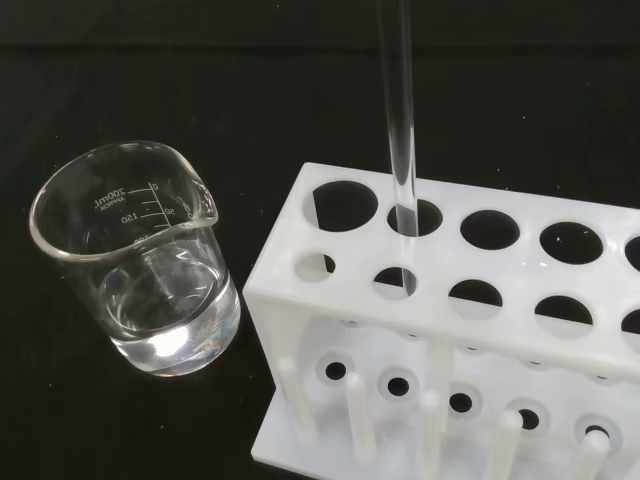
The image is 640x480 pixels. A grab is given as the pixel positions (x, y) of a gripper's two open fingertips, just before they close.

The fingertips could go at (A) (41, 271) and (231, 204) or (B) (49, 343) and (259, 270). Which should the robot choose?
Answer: A

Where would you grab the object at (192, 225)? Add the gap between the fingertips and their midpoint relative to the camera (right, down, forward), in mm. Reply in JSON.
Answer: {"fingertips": [[36, 290], [228, 196]], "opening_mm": 90, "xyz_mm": [-82, 0, 270]}

